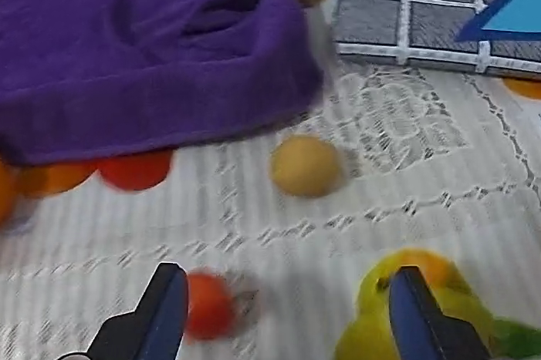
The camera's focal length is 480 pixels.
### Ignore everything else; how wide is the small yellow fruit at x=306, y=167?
2.7 centimetres, roughly.

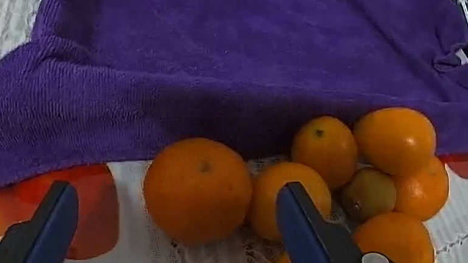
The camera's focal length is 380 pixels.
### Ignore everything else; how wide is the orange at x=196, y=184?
4.0 centimetres, roughly.

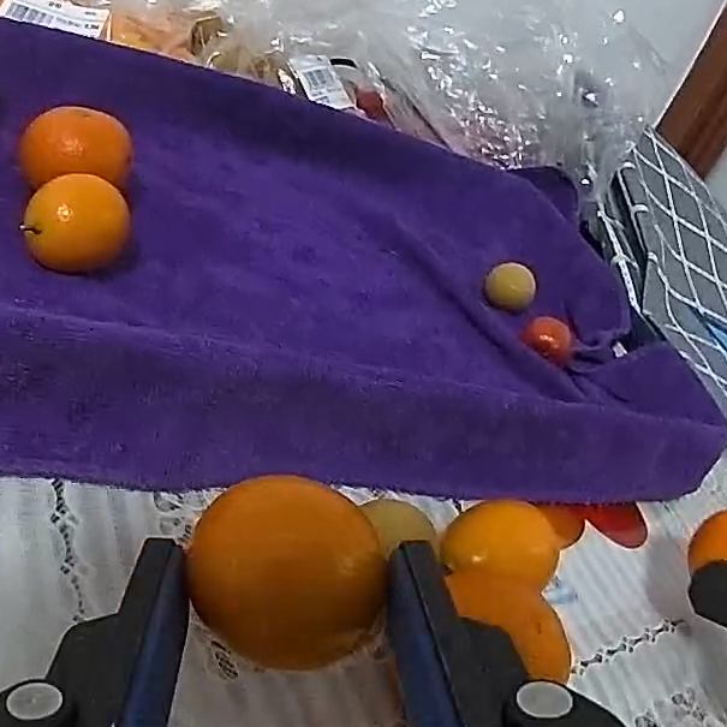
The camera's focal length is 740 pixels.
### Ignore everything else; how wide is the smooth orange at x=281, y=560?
3.3 centimetres, roughly.

